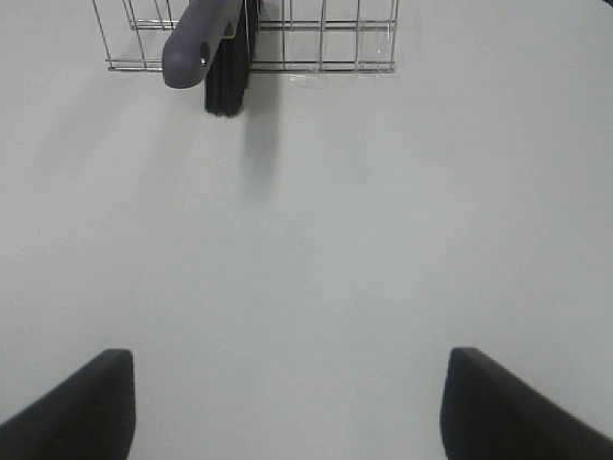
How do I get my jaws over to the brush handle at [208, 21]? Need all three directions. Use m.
left 0.050 meters, up 0.080 meters, forward 0.318 meters
